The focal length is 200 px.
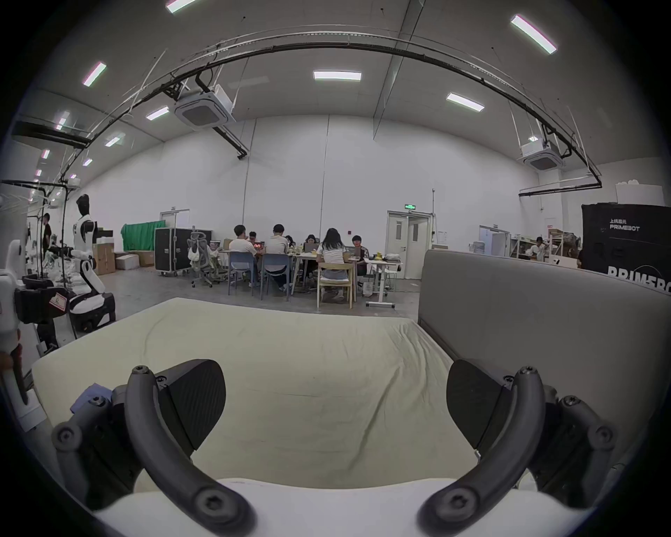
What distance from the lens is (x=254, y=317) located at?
4.006 feet

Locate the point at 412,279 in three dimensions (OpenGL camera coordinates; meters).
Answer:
(2.584, -0.366, -6.321)

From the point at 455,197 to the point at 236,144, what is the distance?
7328mm

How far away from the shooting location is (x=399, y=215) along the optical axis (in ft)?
19.91

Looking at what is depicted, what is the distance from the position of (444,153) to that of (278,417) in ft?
26.28

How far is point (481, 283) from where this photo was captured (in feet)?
2.20

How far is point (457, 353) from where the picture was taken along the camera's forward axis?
2.560 ft

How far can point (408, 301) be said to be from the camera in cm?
373.7

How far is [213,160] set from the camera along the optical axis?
5640 mm

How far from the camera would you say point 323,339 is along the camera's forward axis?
102.3 cm

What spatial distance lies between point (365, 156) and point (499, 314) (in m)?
6.42

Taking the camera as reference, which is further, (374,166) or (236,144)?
(374,166)

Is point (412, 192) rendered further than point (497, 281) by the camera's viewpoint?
Yes

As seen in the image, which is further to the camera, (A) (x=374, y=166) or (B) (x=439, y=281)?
(A) (x=374, y=166)

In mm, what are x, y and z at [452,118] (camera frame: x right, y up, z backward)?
(3836, 4925, -4546)

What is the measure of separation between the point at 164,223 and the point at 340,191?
270.20 inches

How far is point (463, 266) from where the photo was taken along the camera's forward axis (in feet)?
2.67

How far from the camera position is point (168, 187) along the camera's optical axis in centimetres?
570.7

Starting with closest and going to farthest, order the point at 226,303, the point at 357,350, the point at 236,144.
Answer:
the point at 357,350
the point at 226,303
the point at 236,144

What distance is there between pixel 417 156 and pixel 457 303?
21.774ft

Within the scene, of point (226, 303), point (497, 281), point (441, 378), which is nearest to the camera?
point (497, 281)

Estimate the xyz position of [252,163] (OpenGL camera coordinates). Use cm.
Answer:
(-276.3, 351.4, -570.5)

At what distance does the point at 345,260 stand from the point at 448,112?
19.596ft
